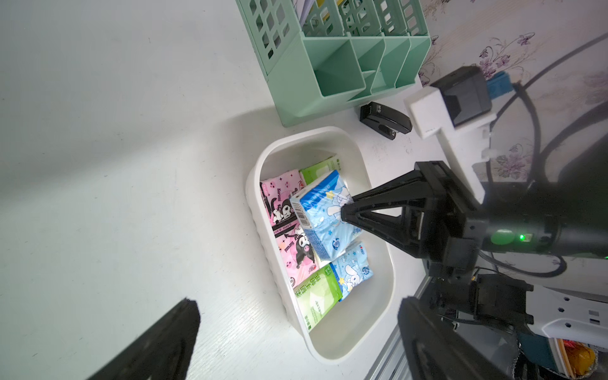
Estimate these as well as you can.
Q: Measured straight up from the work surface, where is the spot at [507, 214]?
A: 0.206 m.
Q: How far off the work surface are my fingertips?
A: 0.178 m.
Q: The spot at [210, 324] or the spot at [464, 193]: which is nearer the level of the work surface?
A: The spot at [210, 324].
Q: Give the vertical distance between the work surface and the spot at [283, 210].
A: 0.036 m.
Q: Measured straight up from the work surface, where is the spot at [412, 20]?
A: 0.073 m.
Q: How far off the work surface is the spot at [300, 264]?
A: 0.034 m.
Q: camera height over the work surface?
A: 0.263 m.
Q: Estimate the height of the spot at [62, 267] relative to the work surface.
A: 0.000 m.
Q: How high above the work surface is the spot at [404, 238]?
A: 0.143 m.
